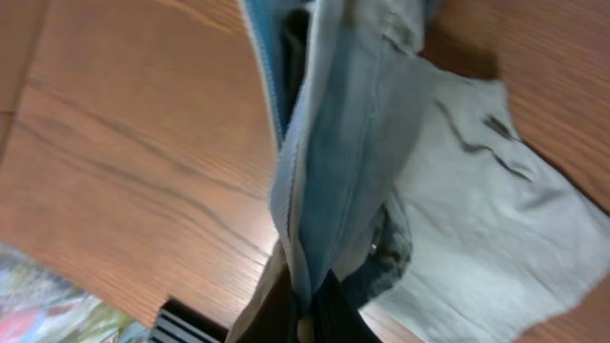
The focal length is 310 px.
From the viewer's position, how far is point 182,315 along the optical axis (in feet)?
1.453

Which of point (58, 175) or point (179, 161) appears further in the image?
point (58, 175)

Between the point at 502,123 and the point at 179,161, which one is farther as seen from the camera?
the point at 179,161

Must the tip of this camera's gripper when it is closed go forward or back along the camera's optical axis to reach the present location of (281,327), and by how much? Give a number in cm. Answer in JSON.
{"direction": "back", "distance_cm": 3.6}

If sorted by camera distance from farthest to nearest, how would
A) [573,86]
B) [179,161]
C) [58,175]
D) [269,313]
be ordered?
[58,175], [179,161], [573,86], [269,313]

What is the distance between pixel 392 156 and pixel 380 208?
2.52 inches

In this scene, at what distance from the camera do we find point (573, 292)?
0.359 meters

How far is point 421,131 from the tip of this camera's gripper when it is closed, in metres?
0.312

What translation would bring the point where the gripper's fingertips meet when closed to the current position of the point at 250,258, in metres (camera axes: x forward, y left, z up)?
(0.333, 0.078, -0.086)

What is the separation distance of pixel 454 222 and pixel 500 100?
0.152 m

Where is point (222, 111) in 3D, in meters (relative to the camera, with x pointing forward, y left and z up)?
(0.420, 0.115, 0.082)

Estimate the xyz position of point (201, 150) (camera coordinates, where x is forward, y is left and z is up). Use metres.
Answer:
(0.429, 0.146, 0.030)

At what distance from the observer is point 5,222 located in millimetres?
499

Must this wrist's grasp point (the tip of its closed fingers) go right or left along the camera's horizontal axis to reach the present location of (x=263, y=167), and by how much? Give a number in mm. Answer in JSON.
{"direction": "left", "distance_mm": 57}

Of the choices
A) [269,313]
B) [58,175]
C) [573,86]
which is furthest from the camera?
[58,175]

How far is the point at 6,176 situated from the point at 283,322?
64.6cm

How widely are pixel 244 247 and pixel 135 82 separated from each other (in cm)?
28.2

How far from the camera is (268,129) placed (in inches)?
16.15

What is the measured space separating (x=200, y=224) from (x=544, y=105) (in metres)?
0.458

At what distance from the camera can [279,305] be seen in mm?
67

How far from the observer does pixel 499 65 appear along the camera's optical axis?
14.08 inches

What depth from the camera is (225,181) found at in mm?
426

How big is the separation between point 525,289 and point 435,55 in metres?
0.295

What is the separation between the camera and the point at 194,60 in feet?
1.390

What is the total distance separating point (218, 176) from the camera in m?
0.427

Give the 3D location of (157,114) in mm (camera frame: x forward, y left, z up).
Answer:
(437, 212, 81)
